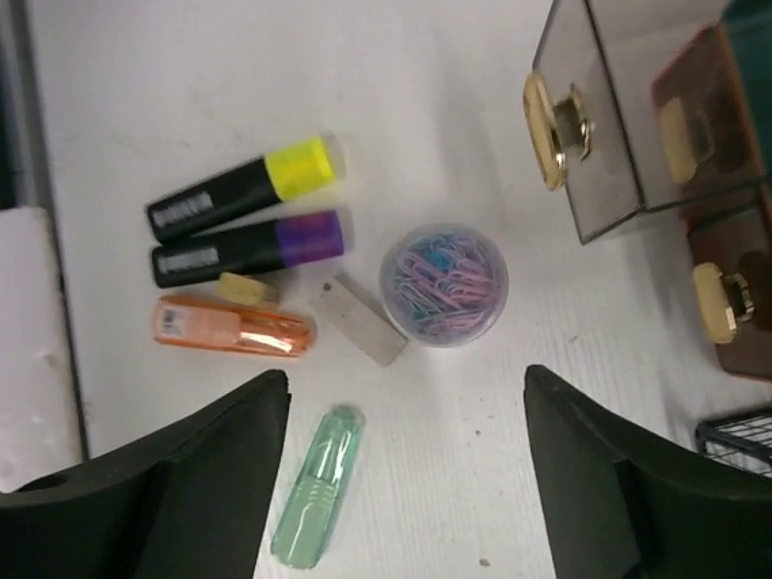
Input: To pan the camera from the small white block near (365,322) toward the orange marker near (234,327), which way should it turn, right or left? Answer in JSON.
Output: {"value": "left"}
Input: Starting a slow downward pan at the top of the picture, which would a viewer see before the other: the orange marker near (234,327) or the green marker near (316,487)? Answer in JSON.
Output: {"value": "the orange marker"}
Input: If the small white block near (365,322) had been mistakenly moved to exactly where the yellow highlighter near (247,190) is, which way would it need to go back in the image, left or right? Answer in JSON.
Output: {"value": "right"}
